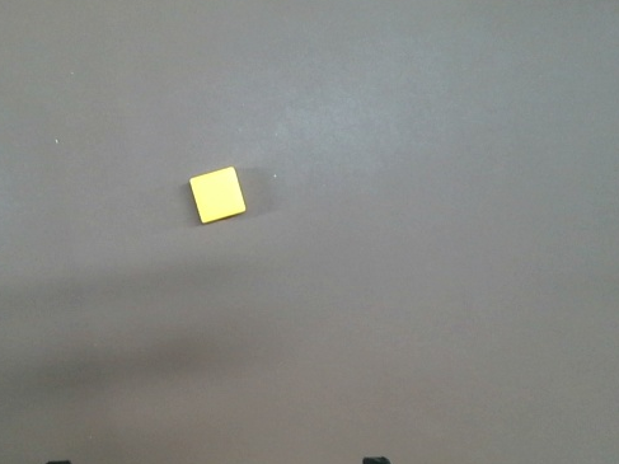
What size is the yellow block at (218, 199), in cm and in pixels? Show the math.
True size ≈ 5.3 cm
Endpoints: (211, 172), (224, 218)
Size in the image = sqrt((224 - 211)^2 + (218 - 172)^2) = 48 px
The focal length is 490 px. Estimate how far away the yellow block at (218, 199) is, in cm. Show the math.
Depth = focal length * true size / size in the image = 490 * 5.3 / 48 = 54.1 cm
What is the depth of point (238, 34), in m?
0.545
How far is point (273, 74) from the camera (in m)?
0.554
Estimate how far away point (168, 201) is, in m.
0.584
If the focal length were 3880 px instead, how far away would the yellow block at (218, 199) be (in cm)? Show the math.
Depth = focal length * true size / size in the image = 3880 * 5.3 / 48 = 428.4 cm
